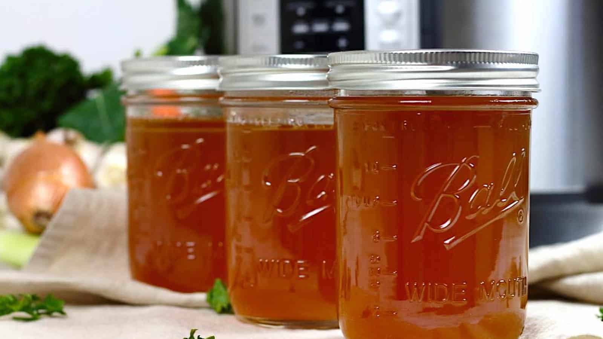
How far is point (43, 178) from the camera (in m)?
0.92
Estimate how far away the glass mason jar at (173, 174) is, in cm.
71.9
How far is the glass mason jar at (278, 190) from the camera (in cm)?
64.8
